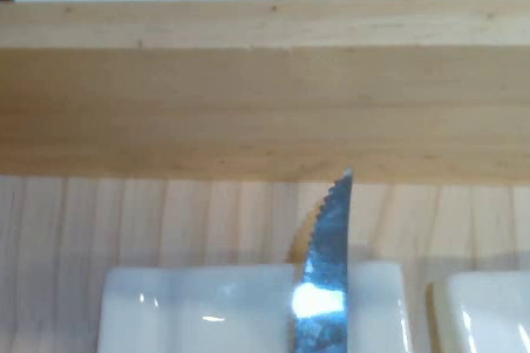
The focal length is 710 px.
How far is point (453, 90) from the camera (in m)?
0.20
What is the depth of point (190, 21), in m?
0.19
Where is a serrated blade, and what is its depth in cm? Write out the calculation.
Pixel: (318, 304)
Edges: (294, 332), (346, 333)
Size in the image = √((346 - 294)² + (333 - 332)²) = 52 px
Actual size ≈ 1.7 cm
Distance = focal length × actual size / size in the image = 710 × 1.7 / 52 = 23.2 cm
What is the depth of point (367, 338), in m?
0.24
